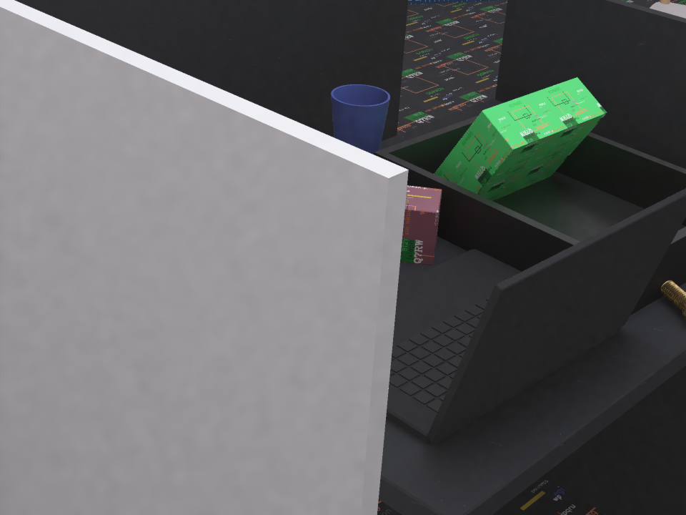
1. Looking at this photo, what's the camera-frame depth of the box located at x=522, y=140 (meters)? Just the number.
1.49
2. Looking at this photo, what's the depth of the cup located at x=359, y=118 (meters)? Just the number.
1.63
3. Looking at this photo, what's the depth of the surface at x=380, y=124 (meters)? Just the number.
1.65
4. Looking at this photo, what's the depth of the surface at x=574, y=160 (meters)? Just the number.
1.69
